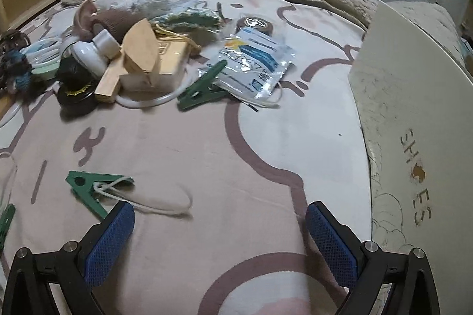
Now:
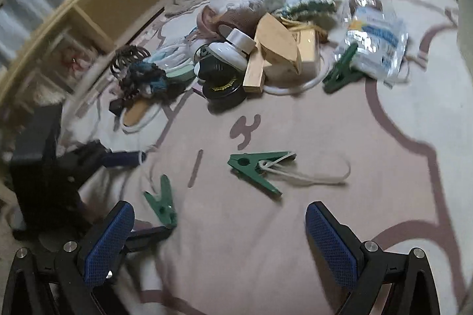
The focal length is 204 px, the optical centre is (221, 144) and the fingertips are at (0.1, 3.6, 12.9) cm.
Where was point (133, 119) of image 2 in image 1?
out of view
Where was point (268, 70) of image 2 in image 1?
[124, 79]
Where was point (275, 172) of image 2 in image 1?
[111, 197]
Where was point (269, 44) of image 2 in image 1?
[131, 51]
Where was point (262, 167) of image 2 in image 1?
[96, 190]
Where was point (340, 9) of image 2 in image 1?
[226, 27]
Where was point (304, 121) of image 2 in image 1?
[150, 139]
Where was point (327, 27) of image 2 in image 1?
[204, 42]
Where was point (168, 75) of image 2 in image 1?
[34, 71]
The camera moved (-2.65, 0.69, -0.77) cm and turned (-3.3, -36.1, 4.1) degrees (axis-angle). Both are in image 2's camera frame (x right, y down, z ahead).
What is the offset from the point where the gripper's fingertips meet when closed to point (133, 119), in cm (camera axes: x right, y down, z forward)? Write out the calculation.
Match in image 1: out of view, so can't triangulate
Depth ≈ 28.1 cm
Right of the camera ≈ -13.1 cm
Down from the camera ≈ -3.8 cm
From the fingertips = (right, down, depth) - fingertips = (-13.1, -3.8, 28.1) - (0.1, 3.6, 12.9) = (-13.2, -7.4, 15.2) cm
Between the fingers? no
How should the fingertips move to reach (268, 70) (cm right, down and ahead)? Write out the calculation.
Match in image 1: (124, 79)
Lens distortion: too large to triangulate
Depth ≈ 18.5 cm
Right of the camera ≈ 4.5 cm
Down from the camera ≈ -7.2 cm
From the fingertips = (right, down, depth) - fingertips = (4.5, -7.2, 18.5) - (0.1, 3.6, 12.9) = (4.4, -10.8, 5.6) cm
Between the fingers? no
